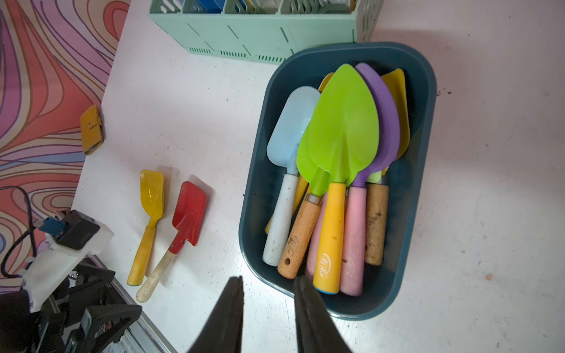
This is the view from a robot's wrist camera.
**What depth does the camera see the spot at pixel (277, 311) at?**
27.3 centimetres or so.

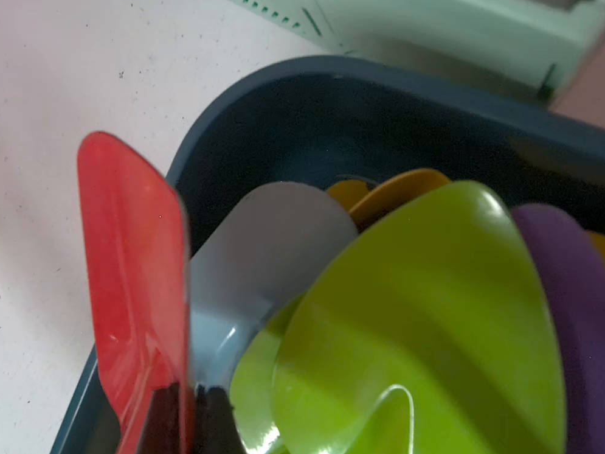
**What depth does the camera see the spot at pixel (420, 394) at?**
12.4 centimetres or so.

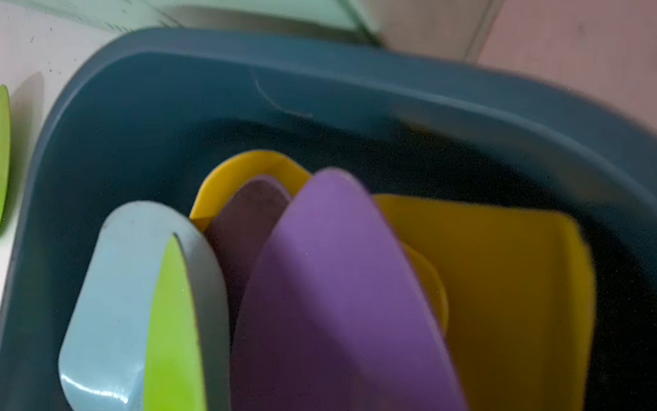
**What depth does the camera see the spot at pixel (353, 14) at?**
7.7 centimetres or so.

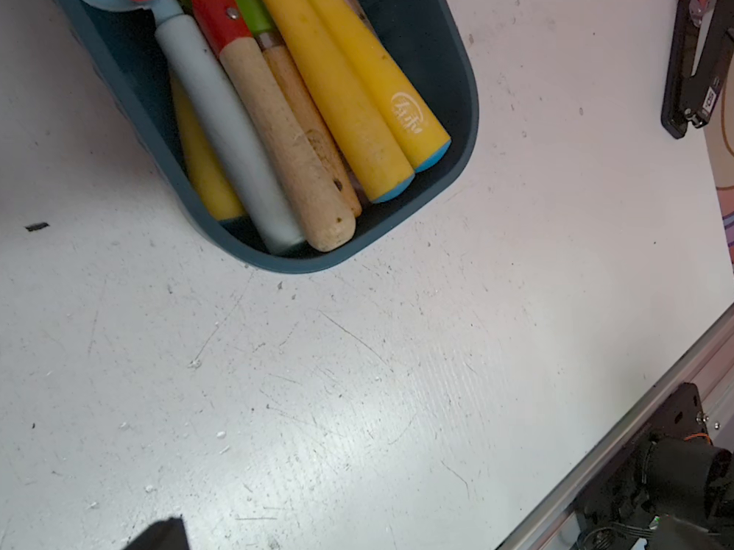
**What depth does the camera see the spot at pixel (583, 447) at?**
39.4 centimetres or so.

